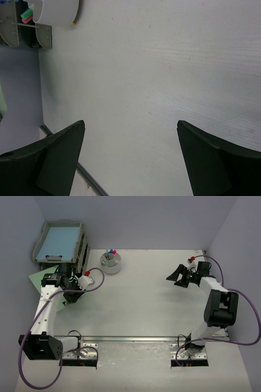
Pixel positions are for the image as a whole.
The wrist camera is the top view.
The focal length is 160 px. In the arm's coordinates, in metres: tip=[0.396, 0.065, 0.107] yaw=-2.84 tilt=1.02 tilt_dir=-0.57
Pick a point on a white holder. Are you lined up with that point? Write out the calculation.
White holder: at (57, 10)
Where the gripper would land if lowered vertically: (191, 107)
Gap right in the picture ≈ -0.304 m
Gap up in the picture ≈ 0.204 m
Picture right, in the arm's axes = (cos(yaw), sin(yaw)) = (cos(-2.84), sin(-2.84)) = (-0.955, -0.297)
Picture up, in the arm's axes = (-sin(yaw), cos(yaw)) = (0.297, -0.955)
Move = gap right × picture right + gap up × picture up = -0.304 × (-0.955, -0.297) + 0.204 × (0.297, -0.955) = (0.351, -0.105) m
Target = tip + move = (0.396, 0.065) + (0.351, -0.105) = (0.747, -0.040) m
Distance to move = √(0.351² + (-0.105)²) = 0.366 m
Lined up (within 0.02 m)? 0.366 ≥ 0.02, so no
